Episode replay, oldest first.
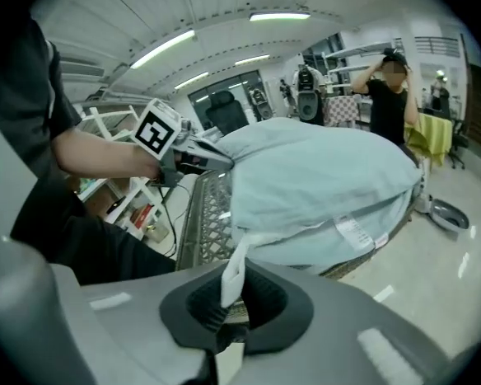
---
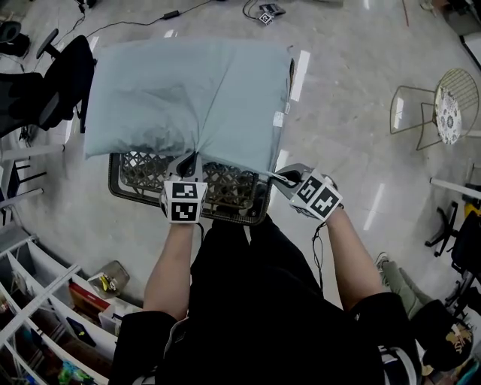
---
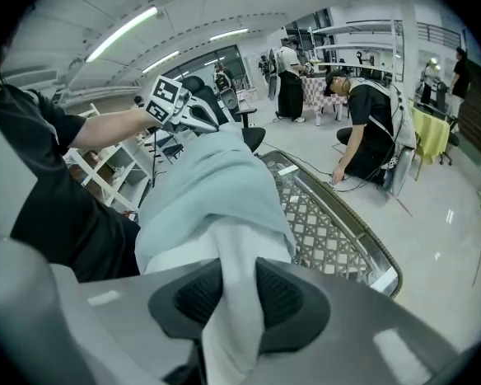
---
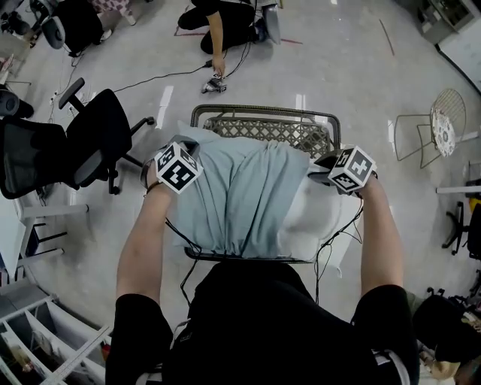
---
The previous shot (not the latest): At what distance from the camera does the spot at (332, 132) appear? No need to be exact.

approx. 160 centimetres

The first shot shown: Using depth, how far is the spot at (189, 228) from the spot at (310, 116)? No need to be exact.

approx. 233 centimetres

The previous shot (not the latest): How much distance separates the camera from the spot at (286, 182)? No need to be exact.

approx. 42 centimetres

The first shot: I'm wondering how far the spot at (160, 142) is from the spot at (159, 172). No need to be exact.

approx. 7 centimetres

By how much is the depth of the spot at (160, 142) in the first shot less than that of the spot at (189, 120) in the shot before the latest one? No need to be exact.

11 centimetres

